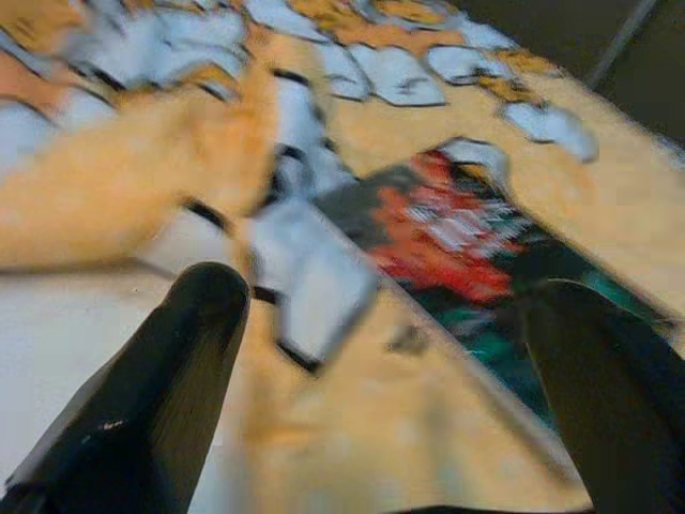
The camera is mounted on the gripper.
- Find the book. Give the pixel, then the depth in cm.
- (472, 245), 26.7 cm
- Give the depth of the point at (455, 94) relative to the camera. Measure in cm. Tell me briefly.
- Estimated at 47.0 cm.
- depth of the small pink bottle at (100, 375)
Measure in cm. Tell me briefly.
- This image doesn't seem to have a small pink bottle in it.
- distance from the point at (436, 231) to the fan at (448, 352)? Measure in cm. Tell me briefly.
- No fan in view, so I can't say.
